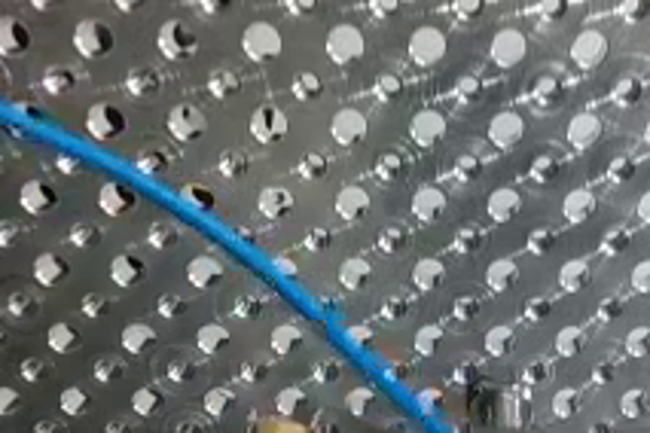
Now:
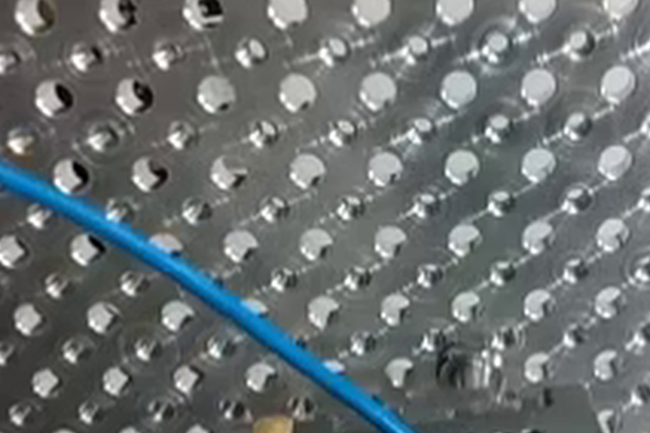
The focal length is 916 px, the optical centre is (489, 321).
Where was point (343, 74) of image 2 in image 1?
[395, 111]
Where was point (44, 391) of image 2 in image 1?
[71, 409]
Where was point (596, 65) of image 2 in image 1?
[642, 112]
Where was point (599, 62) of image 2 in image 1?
[645, 109]
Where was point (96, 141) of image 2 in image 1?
[144, 165]
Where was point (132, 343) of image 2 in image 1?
[165, 364]
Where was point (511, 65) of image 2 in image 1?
[558, 108]
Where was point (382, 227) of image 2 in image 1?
[422, 259]
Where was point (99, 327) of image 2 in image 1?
[132, 348]
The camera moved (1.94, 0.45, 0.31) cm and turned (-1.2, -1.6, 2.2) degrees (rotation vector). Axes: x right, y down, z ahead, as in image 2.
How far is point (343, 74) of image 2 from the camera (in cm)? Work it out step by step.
Match in image 1: (395, 111)
Lens distortion: small
With the camera's turn undone = (395, 111) rotated by (1.2, 1.6, -2.2) degrees = (412, 95)
Disparity in x = 412 - 343 = 69 px
Pixels from centre = 412 - 489 = -77 px
Depth = (focal length × move right - pixels from centre × move ahead) / disparity = (916 × 1.94 - (-77) × 0.31) / 69 = (1777.04 - (-23.87)) / 69 = 1800.91 / 69 = 26.1 cm
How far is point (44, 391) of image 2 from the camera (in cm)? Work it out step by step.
Match in image 1: (71, 409)
Lens distortion: small
With the camera's turn undone = (71, 409) rotated by (1.2, 1.6, -2.2) degrees = (106, 404)
Disparity in x = 106 - 44 = 62 px
Pixels from centre = 106 - 489 = -383 px
Depth = (focal length × move right - pixels from centre × move ahead) / disparity = (916 × 1.94 - (-383) × 0.31) / 62 = (1777.04 - (-118.73)) / 62 = 1895.77 / 62 = 30.6 cm
